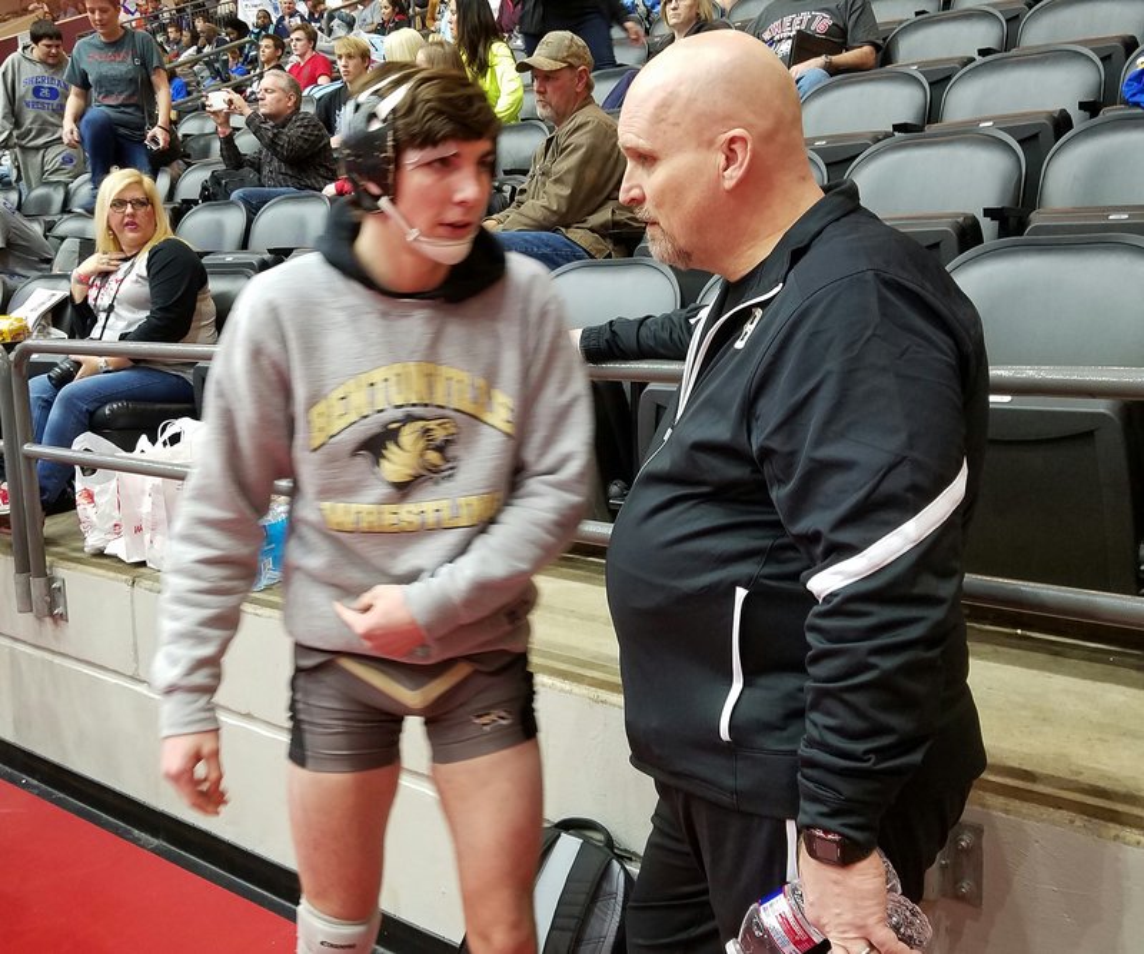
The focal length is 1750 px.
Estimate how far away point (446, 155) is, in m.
2.50
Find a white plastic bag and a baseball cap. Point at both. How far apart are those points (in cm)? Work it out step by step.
White plastic bag: at (163, 488), depth ≈ 388.5 cm
Baseball cap: at (558, 53), depth ≈ 466.5 cm
Offset in the image plane ≈ 144.2 cm
Depth offset = 466.5 − 388.5 = 78.0 cm
Distance = √(offset in the image plane² + depth offset²) = √(144.2² + 78.0²) = 163.9 cm
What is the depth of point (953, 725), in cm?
250.8
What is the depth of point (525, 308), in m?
2.60
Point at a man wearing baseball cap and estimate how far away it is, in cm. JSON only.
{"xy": [568, 168], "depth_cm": 457.5}
